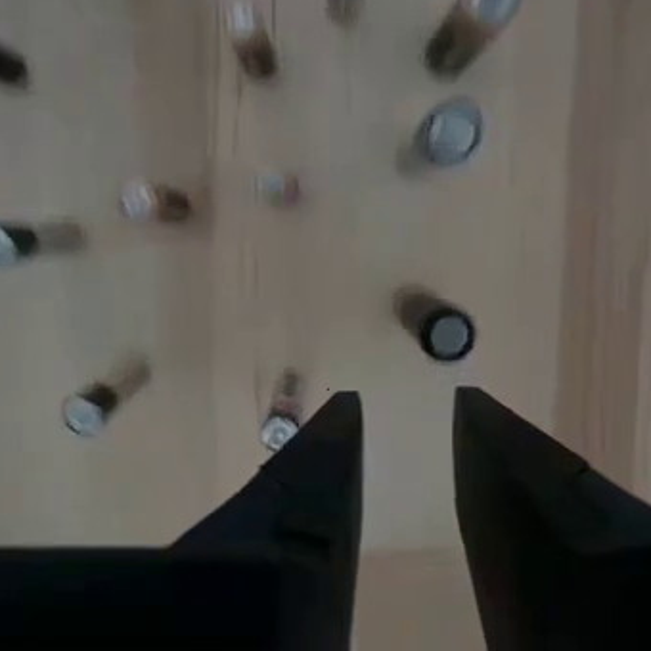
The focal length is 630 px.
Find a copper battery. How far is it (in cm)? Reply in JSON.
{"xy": [489, 0], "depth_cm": 13.7}
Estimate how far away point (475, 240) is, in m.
0.193
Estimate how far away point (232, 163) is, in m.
0.188
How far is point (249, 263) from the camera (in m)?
0.192
